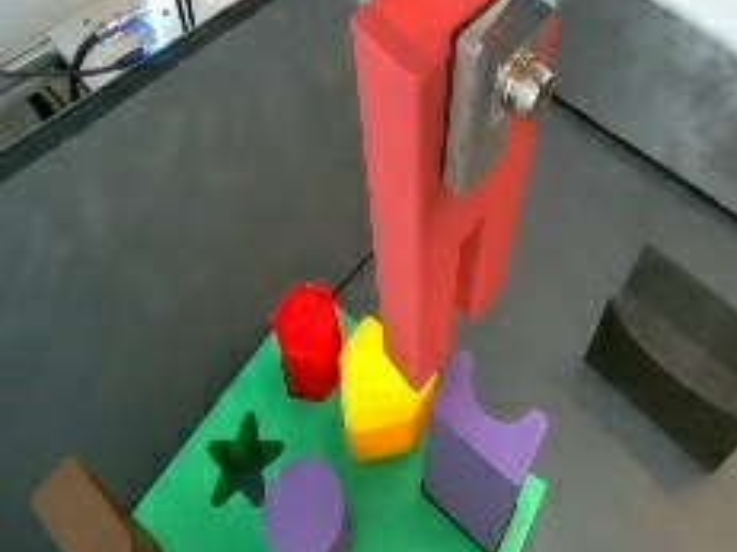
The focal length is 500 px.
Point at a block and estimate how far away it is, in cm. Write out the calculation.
Location: (476, 467)
Opposite edges: (429, 434), (527, 473)
Size in pixels = √((527 - 429)² + (473 - 434)²) = 105 px
True size ≈ 6.0 cm
Depth = focal length · true size / size in pixels = 500 · 6.0 / 105 = 28.6 cm
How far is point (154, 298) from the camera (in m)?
0.41
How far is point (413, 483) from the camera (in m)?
0.36
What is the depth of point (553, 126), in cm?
62.5
